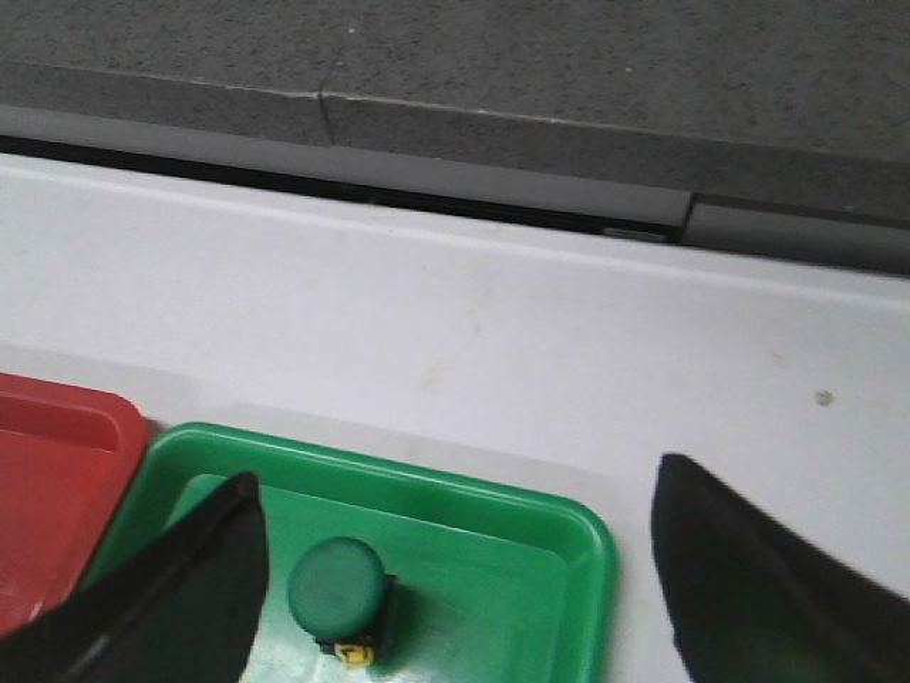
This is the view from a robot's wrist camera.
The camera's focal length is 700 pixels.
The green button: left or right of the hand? left
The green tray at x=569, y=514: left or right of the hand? right
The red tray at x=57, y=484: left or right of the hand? left
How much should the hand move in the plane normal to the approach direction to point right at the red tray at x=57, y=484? 0.223 m to the left, 0.149 m down
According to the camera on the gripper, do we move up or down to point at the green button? down
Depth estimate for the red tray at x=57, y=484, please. 0.392 m
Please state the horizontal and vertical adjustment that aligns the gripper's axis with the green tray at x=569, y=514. 0.053 m to the right, 0.132 m down
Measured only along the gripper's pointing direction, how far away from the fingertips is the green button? 0.122 m
